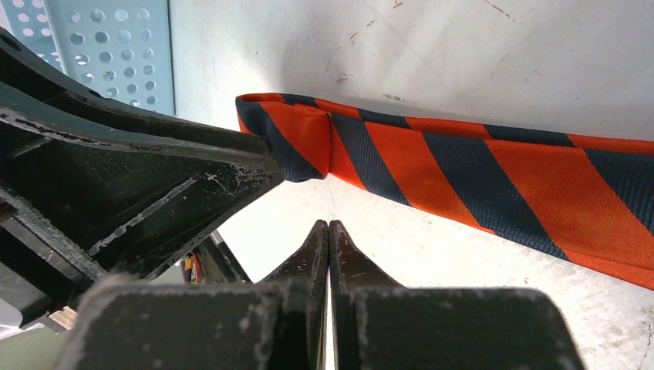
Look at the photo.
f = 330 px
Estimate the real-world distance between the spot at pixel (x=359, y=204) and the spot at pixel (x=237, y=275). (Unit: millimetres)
About 226 millimetres, straight-line.

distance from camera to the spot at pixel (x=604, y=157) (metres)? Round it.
Looks like 0.10 metres.

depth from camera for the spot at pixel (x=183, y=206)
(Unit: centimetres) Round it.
Maybe 14 centimetres.

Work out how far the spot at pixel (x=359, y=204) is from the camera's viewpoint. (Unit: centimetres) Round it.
Maybe 19 centimetres.

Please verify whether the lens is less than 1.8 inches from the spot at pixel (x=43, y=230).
no

